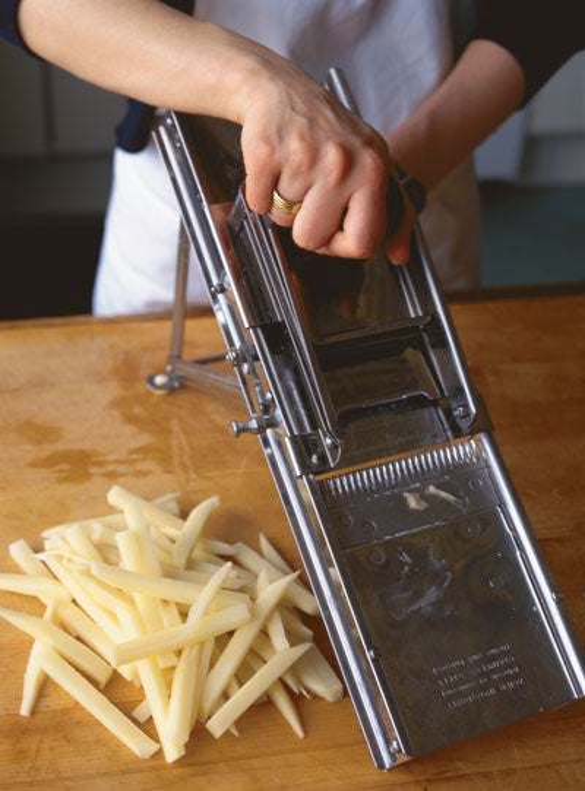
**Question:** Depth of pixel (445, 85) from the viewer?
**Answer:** About 107.3 centimeters

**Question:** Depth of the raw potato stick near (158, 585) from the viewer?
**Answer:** About 86.8 centimeters

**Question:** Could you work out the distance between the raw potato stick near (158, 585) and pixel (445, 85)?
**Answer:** About 39.0 centimeters

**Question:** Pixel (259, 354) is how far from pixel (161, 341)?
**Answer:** About 24.6 centimeters

